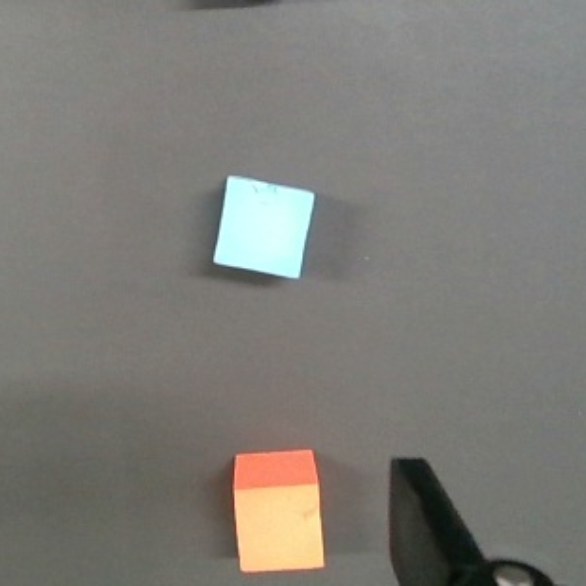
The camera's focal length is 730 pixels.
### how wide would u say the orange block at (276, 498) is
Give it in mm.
59 mm

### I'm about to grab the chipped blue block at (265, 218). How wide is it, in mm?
60 mm

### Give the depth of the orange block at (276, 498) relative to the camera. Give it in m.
0.519 m

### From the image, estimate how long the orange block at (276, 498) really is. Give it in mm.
84 mm

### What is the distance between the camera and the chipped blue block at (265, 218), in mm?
514 mm

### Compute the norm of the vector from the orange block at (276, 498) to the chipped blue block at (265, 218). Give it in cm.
19.9 cm

